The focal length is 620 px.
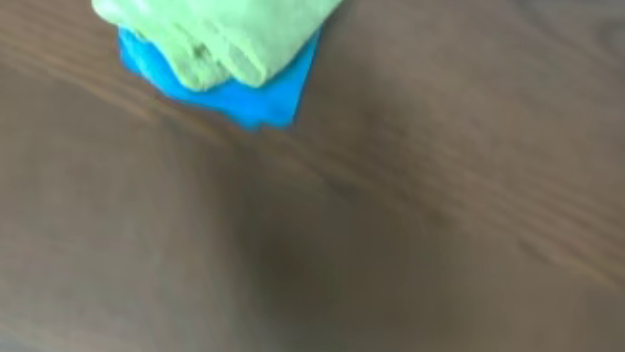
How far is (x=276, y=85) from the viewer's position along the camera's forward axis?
0.471m

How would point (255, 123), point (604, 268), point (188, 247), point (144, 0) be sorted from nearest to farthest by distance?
point (144, 0)
point (188, 247)
point (255, 123)
point (604, 268)

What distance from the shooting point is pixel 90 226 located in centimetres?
42.1

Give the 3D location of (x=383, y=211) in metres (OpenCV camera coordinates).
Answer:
(0.054, 0.028, 0.487)

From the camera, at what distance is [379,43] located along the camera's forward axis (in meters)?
0.540

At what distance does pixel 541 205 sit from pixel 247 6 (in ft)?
0.959

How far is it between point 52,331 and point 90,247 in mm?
61

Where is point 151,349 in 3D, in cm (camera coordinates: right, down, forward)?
(-10.8, 11.6, 40.4)

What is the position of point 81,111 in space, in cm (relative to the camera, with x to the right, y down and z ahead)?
(-17.0, -4.7, 44.6)

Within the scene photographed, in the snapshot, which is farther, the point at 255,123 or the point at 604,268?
the point at 604,268

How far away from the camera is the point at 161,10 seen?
1.324ft

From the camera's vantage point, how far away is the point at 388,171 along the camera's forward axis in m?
0.501

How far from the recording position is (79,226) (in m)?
0.418

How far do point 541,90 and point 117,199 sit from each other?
37.9cm

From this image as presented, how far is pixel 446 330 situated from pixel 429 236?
73 millimetres

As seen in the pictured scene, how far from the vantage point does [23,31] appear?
45.5cm

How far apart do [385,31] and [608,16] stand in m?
0.237

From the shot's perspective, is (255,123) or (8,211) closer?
(8,211)

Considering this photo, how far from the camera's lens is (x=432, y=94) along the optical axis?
0.538 metres

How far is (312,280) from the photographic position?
1.484ft

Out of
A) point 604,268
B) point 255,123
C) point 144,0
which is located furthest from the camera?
point 604,268

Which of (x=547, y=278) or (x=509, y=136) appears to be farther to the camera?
(x=509, y=136)

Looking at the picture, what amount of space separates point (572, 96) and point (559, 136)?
0.149 feet
